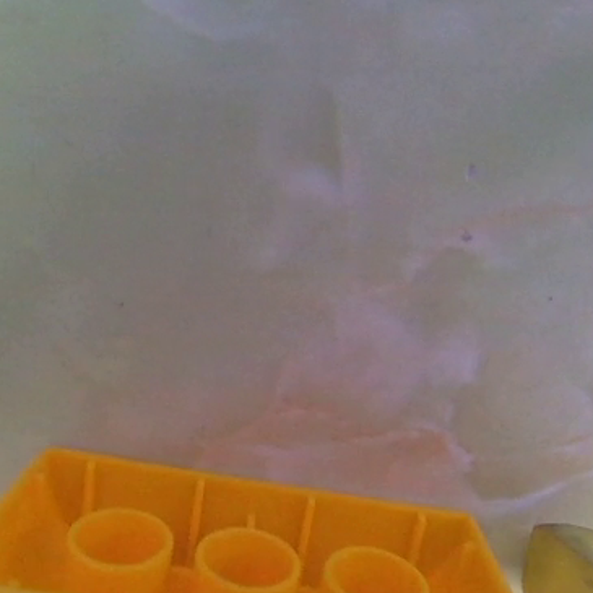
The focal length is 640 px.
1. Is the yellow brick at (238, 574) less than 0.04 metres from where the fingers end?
yes
